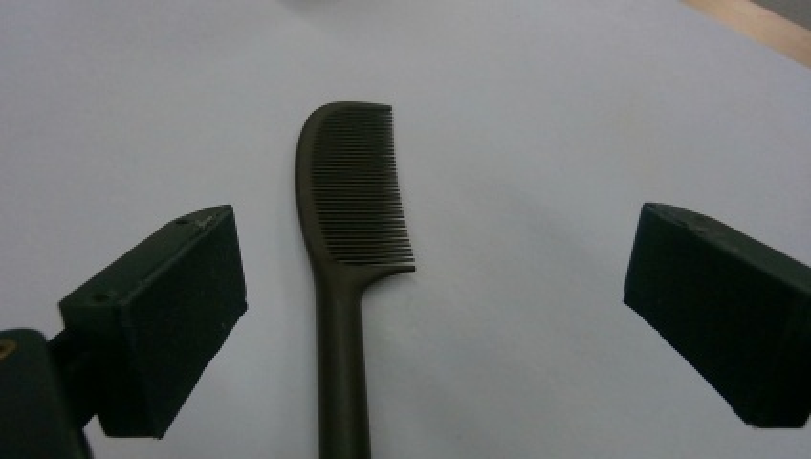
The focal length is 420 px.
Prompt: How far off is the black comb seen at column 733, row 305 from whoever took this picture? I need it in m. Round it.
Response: 0.09 m

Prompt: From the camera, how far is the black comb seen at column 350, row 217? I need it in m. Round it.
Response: 0.20 m

